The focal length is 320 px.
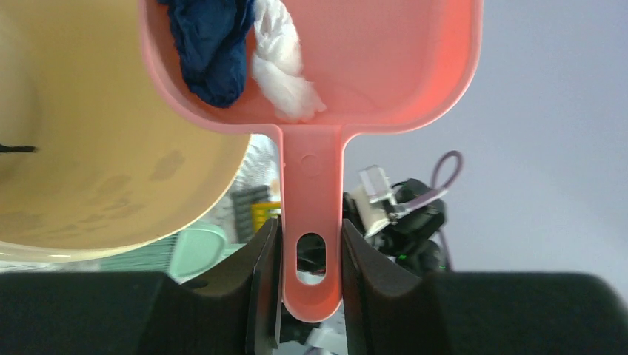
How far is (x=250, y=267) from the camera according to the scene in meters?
0.085

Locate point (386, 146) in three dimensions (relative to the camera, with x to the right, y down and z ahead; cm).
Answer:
(16.7, -8.0, 74.4)

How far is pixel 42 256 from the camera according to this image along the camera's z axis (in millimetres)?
124

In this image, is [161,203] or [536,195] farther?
[536,195]

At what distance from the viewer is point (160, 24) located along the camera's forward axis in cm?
13.2

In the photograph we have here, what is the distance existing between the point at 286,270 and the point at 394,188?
29.3 cm

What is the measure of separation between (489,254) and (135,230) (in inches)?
30.29

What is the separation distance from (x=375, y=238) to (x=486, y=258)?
478 millimetres

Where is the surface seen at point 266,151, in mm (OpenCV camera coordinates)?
(-113, -69, 744)

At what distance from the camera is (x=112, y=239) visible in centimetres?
16.2

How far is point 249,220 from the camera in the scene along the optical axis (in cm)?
64.2

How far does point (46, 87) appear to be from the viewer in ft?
0.819

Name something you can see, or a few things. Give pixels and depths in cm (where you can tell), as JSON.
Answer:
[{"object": "white wad", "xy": [286, 66], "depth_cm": 14.6}, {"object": "dark blue scrap", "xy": [210, 52], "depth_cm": 13.7}, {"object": "beige bucket", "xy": [97, 149]}, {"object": "pink dustpan", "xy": [385, 66], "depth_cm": 15.1}]

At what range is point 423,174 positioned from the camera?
735 mm

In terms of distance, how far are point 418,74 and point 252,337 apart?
0.441 feet

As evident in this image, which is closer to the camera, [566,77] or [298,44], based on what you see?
[298,44]

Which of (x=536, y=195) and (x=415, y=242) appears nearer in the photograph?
(x=415, y=242)

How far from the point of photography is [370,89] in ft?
0.502
